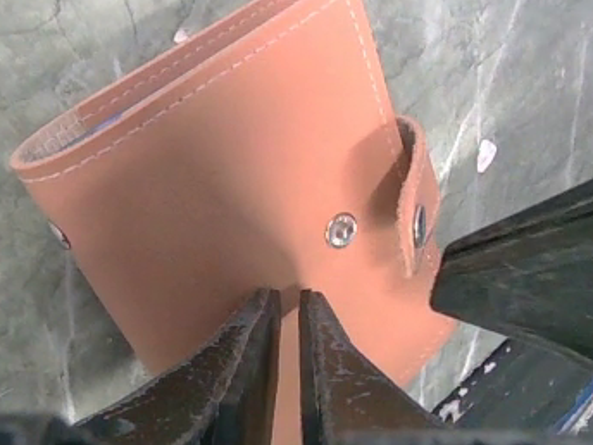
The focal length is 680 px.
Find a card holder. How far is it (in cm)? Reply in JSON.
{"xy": [252, 161], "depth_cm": 13.5}
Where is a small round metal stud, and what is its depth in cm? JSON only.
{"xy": [343, 225], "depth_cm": 15.4}
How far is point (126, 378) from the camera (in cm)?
15.2
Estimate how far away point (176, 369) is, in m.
0.097
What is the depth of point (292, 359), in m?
0.101
